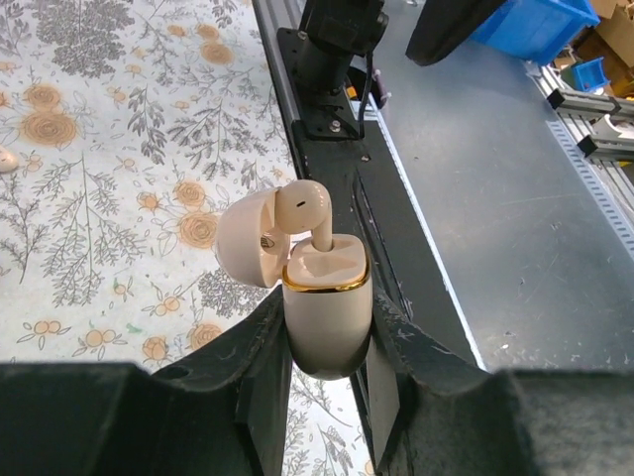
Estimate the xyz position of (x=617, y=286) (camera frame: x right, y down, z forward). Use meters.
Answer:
(0.402, 0.064, 0.547)

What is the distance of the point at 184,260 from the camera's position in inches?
15.01

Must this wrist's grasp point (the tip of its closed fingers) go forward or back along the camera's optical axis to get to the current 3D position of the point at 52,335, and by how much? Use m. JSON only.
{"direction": "forward", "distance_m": 0.170}

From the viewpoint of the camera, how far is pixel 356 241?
0.12 m

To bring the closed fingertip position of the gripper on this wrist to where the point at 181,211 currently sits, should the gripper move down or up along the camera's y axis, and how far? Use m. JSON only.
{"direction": "up", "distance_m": 0.045}

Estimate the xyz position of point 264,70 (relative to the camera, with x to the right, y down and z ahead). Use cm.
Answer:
(-6.6, -21.3, 54.8)

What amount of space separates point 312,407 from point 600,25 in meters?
3.60

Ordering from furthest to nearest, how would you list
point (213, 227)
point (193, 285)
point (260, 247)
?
point (213, 227) → point (193, 285) → point (260, 247)

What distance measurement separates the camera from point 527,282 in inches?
19.48

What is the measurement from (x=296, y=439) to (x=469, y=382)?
298 mm

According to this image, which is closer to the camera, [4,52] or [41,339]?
[41,339]

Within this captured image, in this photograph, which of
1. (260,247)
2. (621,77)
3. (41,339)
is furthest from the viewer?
(621,77)

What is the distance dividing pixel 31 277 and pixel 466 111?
0.59 m

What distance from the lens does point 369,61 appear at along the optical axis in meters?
0.48

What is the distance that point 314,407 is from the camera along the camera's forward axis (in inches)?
13.69

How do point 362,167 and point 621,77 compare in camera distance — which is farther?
point 621,77

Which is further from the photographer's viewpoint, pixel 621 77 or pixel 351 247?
pixel 621 77

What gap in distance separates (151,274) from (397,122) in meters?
0.38

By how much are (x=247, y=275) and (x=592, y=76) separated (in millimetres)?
3125

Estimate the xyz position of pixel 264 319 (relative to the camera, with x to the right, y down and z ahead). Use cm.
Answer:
(-1.3, 2.1, 10.8)

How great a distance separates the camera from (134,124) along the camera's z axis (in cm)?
44.1

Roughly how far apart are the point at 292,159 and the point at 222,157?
8.7 centimetres

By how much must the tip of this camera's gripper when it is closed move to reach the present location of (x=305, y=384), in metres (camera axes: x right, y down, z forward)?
(-0.014, 0.102, 0.207)

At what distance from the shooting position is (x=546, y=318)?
475 millimetres

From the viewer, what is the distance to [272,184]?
0.46m

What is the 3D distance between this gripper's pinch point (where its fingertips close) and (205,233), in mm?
275

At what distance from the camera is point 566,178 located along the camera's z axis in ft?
2.09
